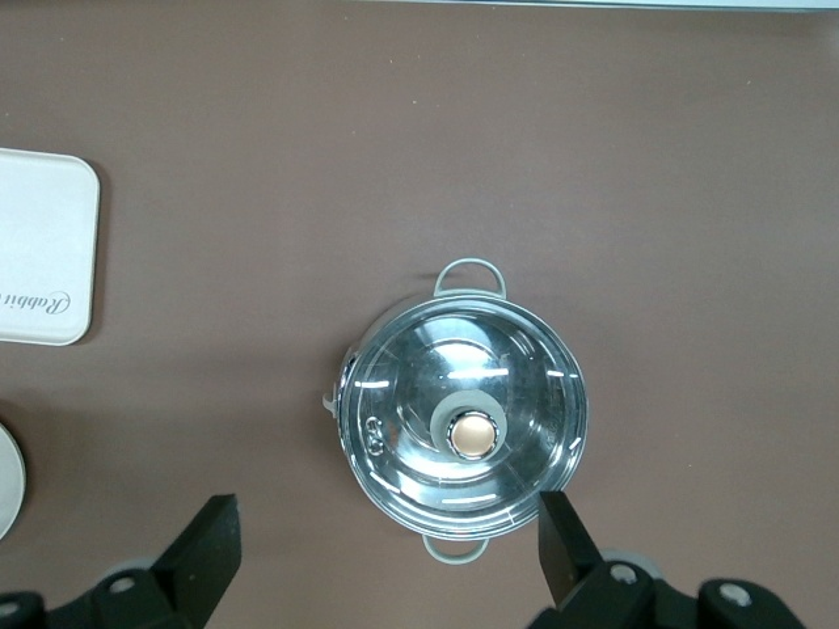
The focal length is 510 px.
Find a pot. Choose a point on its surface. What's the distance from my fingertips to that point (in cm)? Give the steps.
Where the fingertips would meet: at (389, 501), depth ≈ 16.4 cm
Pot: at (460, 416), depth ≈ 44.3 cm
Forward = object depth - fingertip depth = 44.3 - 16.4 = 27.9 cm
Right of the fingertips ≈ 4.4 cm
Down from the fingertips ≈ 2.7 cm
Straight-line distance = √(forward² + right² + down²) = √(27.9² + 4.4² + 2.7²) = 28.4 cm
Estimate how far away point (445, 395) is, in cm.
59.0
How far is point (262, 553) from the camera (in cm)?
61.7
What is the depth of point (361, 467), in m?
0.488
